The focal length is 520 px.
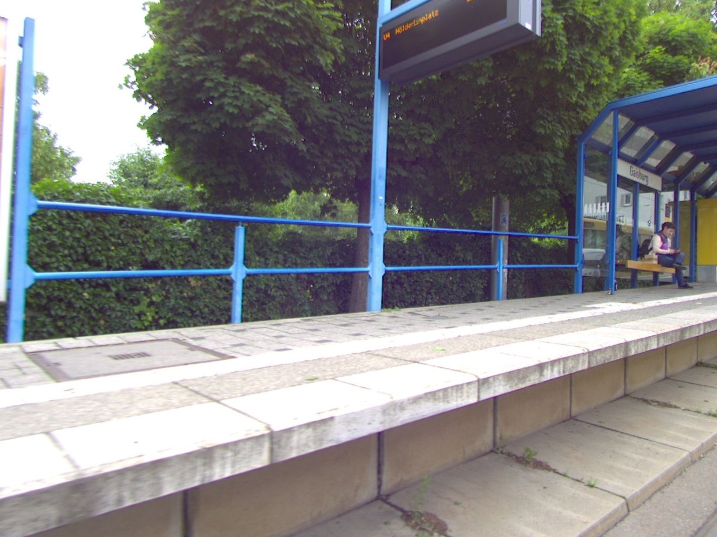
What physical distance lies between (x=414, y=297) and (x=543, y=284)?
5.06m

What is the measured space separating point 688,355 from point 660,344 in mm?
1122

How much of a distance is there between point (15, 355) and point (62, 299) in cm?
81

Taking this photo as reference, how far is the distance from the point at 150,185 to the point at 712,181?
14258 millimetres

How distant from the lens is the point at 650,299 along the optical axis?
22.9 feet

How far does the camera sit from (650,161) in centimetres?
1086

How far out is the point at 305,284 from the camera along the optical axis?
906cm

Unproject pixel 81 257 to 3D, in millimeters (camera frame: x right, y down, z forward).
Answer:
(-3410, -129, 6253)

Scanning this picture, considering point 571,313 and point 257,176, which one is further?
point 257,176

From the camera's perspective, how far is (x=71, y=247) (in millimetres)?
6036

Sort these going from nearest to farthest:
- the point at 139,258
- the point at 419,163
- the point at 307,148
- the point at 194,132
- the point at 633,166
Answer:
1. the point at 194,132
2. the point at 139,258
3. the point at 307,148
4. the point at 419,163
5. the point at 633,166

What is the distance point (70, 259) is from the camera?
6102mm

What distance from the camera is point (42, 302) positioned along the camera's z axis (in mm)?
5903

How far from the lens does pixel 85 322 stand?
6201 millimetres

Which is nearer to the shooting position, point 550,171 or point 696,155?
point 550,171

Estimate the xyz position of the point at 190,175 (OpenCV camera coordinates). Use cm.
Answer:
(-214, -113, 649)

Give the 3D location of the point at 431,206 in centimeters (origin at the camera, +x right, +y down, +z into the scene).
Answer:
(151, -124, 1083)

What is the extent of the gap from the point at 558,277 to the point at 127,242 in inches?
409

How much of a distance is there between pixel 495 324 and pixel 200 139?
162 inches

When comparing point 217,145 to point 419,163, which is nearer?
point 217,145

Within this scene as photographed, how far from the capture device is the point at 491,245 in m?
12.1

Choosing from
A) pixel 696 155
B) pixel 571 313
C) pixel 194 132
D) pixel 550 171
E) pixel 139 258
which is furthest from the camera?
pixel 696 155

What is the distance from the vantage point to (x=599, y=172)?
37.4 ft
